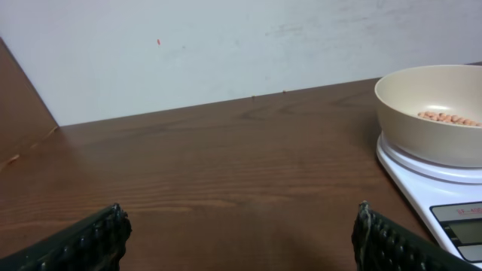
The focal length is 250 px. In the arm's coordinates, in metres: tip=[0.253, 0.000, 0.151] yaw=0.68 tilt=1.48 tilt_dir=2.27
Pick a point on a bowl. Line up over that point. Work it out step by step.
Bowl: pixel (435, 89)
Going straight down, the gripper lands: below the picture
Error right in the picture: about 0.258 m
Error up in the picture: about 0.260 m
Picture right, in the arm's axes = (cos(yaw), sin(yaw)) = (cos(0.68), sin(0.68)) = (0.778, 0.629)
Picture up, in the arm's axes = (-sin(yaw), cos(yaw)) = (-0.629, 0.778)
Move = error right * picture right + error up * picture up = 0.258 * (0.778, 0.629) + 0.260 * (-0.629, 0.778) = (0.037, 0.365) m
New position = tip + move = (0.253, 0.000) + (0.037, 0.365) = (0.290, 0.365) m
Length of the move = sqrt(0.037^2 + 0.365^2) = 0.367 m
Lined up already (within 0.02 m)? 0.367 >= 0.02, so no
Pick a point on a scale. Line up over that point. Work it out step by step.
Scale: pixel (440, 187)
Going straight down, the gripper lands: below the picture
Error right in the picture: about 0.192 m
Error up in the picture: about 0.130 m
Picture right, in the arm's axes = (cos(yaw), sin(yaw)) = (cos(0.68), sin(0.68)) = (0.778, 0.629)
Picture up, in the arm's axes = (-sin(yaw), cos(yaw)) = (-0.629, 0.778)
Move = error right * picture right + error up * picture up = 0.192 * (0.778, 0.629) + 0.130 * (-0.629, 0.778) = (0.068, 0.222) m
New position = tip + move = (0.253, 0.000) + (0.068, 0.222) = (0.321, 0.222) m
Length of the move = sqrt(0.068^2 + 0.222^2) = 0.232 m
Lined up already (within 0.02 m)? 0.232 >= 0.02, so no
